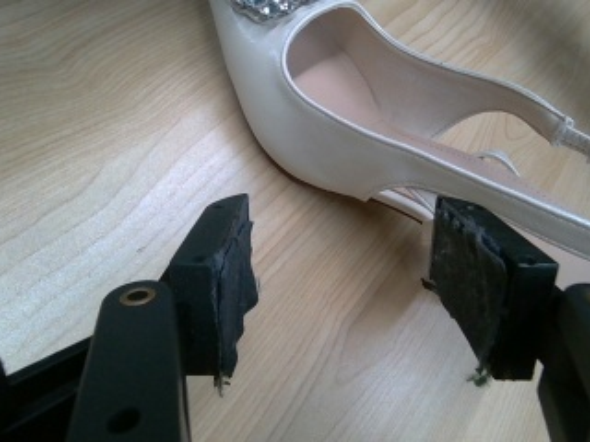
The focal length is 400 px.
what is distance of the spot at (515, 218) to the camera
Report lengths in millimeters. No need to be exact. 102 mm.
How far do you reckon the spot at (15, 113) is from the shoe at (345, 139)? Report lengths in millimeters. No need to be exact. 128 mm.
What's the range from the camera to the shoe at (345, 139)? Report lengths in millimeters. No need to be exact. 153 mm.
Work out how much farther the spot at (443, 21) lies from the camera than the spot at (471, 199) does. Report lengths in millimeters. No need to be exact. 178 mm.
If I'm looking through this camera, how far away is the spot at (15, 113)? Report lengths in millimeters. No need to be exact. 156 mm.
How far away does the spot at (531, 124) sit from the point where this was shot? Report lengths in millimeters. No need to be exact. 149 mm.
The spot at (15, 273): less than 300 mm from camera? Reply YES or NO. YES.
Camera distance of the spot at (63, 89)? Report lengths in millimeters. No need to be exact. 166 mm.
